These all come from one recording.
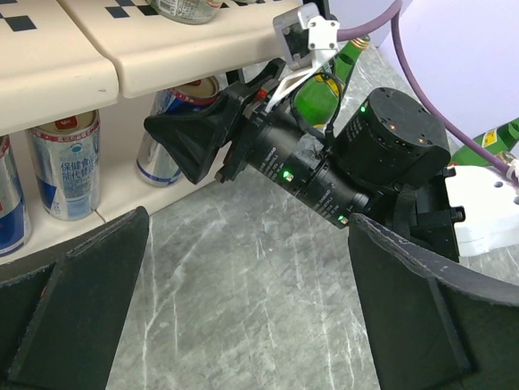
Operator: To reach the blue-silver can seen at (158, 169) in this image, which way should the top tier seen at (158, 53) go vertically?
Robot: down
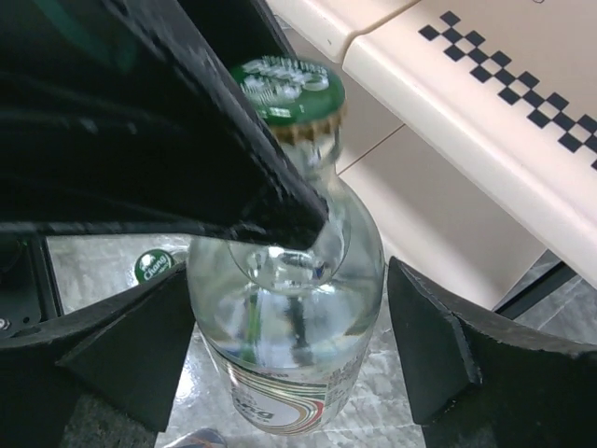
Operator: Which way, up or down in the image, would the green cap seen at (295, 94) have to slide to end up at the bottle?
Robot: down
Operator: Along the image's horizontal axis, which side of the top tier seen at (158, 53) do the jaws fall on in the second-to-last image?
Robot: right
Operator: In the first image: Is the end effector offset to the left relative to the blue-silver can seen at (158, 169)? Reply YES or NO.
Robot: NO.
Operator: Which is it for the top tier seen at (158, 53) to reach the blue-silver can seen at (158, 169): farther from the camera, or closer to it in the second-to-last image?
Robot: farther
